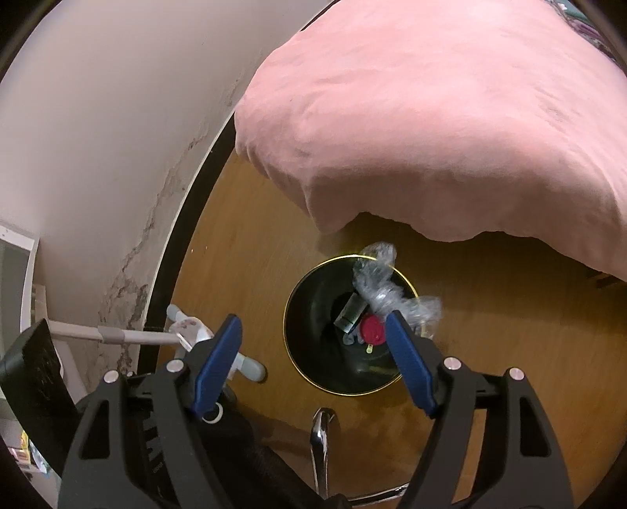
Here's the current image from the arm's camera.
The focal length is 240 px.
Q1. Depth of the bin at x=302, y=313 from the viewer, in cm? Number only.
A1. 45.6

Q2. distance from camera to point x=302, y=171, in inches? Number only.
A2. 12.5

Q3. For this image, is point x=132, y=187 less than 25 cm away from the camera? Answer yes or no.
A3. No.

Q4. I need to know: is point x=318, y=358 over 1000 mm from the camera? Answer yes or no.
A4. No.

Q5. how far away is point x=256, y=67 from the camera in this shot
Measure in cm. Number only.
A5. 87.8

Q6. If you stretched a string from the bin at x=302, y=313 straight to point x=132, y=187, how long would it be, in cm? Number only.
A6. 69.8

